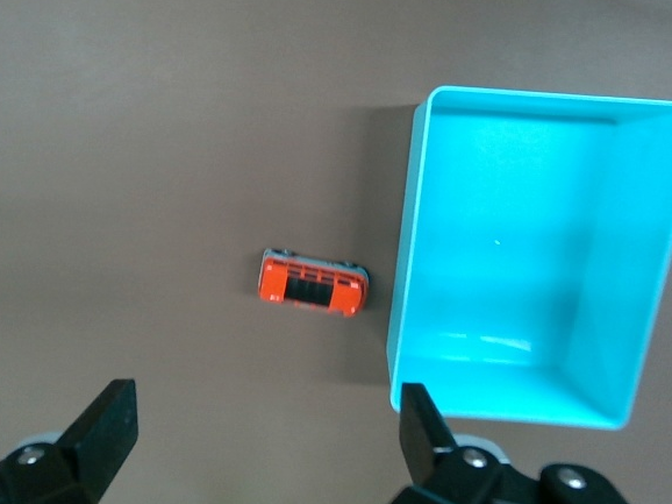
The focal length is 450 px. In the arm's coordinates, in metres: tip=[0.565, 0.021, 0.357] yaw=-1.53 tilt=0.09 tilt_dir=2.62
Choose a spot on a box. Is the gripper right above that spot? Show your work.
Box: at (536, 229)
Spot straight below the gripper: (304, 220)
Gap right in the picture ~ 0.263 m
Gap up in the picture ~ -0.012 m
Picture right, in the arm's axes = (cos(yaw), sin(yaw)) = (cos(-1.53), sin(-1.53)) = (0.041, -0.999)
Picture up, in the arm's axes = (-sin(yaw), cos(yaw)) = (0.999, 0.041)
Move = gap right * picture right + gap up * picture up = 0.263 * (0.041, -0.999) + (-0.012) * (0.999, 0.041) = (-0.001, -0.263) m
Target = tip + move = (0.565, 0.021) + (-0.001, -0.263) = (0.564, -0.242) m
Length of the move = sqrt((-0.001)**2 + (-0.263)**2) = 0.263 m
Lined up (within 0.02 m)? 0.263 >= 0.02, so no
